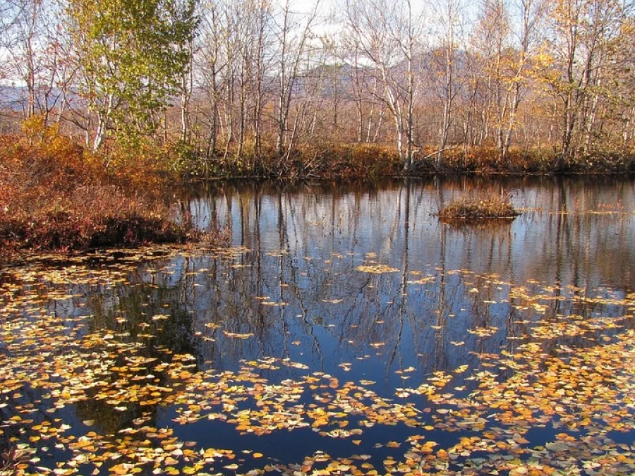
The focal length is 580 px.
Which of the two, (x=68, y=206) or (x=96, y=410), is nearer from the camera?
(x=96, y=410)

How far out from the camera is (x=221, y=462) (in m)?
5.55

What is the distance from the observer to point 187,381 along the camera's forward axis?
7.48 metres

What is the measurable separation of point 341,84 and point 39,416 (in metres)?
56.0

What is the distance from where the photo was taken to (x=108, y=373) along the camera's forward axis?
299 inches

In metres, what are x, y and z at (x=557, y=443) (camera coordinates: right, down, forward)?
(2.47, 2.11, 5.98)

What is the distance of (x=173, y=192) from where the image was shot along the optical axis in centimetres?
2662

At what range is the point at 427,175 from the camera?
4335 centimetres

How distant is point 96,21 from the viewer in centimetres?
2051

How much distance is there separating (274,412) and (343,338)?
9.97ft

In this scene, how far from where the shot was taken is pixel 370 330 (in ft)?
32.4

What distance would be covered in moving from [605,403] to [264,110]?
4449 centimetres

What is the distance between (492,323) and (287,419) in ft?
16.7

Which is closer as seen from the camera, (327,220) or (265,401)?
(265,401)

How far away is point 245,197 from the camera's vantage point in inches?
1163

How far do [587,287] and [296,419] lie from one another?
28.8 ft

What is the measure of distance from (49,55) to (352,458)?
27297 millimetres

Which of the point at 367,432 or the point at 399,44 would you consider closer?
the point at 367,432

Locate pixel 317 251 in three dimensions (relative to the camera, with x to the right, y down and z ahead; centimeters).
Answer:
(1, 39, 1672)

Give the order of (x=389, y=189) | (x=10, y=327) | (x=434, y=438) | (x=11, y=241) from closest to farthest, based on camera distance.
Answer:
(x=434, y=438)
(x=10, y=327)
(x=11, y=241)
(x=389, y=189)

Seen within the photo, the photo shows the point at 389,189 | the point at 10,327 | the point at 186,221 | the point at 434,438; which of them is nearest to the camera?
the point at 434,438

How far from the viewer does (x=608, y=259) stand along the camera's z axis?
15479 millimetres

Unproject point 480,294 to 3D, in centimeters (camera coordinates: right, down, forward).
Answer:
(338, 117, 1204)
